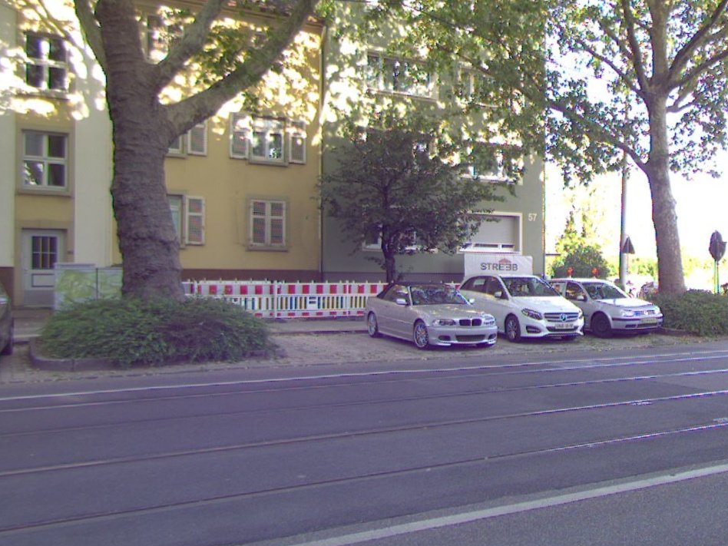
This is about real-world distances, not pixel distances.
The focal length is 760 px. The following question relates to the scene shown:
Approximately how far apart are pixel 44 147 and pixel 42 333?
14982mm

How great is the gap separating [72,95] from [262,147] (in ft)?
19.8

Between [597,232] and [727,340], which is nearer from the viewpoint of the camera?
[727,340]

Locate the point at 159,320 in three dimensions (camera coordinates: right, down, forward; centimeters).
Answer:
(-343, 79, 1401)

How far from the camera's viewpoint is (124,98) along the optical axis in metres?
15.0

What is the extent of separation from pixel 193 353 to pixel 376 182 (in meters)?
12.9

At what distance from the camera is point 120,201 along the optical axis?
15071 mm

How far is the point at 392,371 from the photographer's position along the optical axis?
1082cm

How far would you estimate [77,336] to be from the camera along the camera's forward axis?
1356cm

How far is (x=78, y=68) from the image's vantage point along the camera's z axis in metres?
25.7

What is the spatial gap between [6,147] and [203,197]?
5.72 m

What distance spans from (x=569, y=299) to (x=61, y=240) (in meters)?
16.4

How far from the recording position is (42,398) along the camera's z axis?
358 inches

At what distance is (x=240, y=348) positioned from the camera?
1420 centimetres

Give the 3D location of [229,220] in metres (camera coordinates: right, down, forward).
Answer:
(-4.51, -1.78, 27.67)

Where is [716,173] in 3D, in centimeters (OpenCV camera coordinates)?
(1193, -327, 2406)

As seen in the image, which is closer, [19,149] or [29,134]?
[19,149]

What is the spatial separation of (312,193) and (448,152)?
5.29 metres

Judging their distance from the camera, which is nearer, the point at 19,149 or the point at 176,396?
the point at 176,396

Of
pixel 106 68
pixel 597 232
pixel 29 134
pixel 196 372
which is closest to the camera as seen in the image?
pixel 196 372

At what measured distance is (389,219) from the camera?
24938 mm

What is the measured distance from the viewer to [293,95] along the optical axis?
2852cm

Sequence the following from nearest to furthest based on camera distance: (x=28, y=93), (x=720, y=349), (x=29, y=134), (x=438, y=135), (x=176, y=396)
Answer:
(x=176, y=396), (x=720, y=349), (x=28, y=93), (x=438, y=135), (x=29, y=134)
